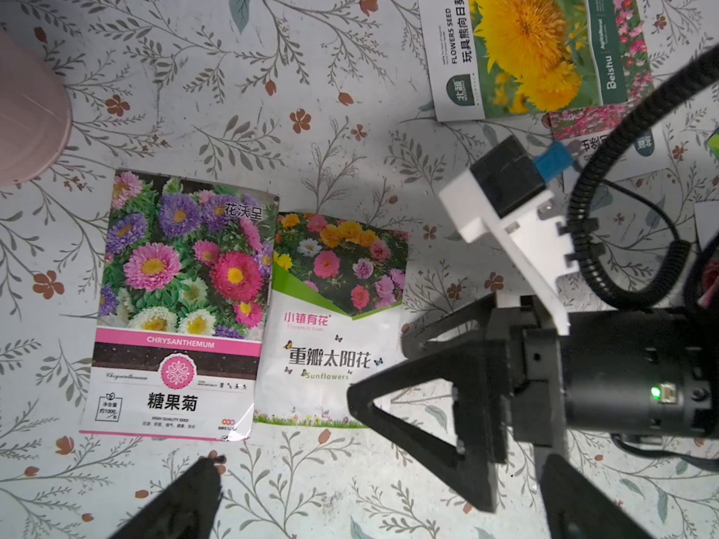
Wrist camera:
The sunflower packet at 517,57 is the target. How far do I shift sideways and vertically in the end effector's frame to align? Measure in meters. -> It's 0.124 meters right and 0.129 meters up in the gripper's frame.
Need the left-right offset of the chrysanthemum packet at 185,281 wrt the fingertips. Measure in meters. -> I'd say 0.137 meters left.
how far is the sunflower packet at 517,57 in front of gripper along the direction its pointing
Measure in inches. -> Approximately 10.7 inches.
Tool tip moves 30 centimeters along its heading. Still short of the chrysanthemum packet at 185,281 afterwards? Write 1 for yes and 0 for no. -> 0
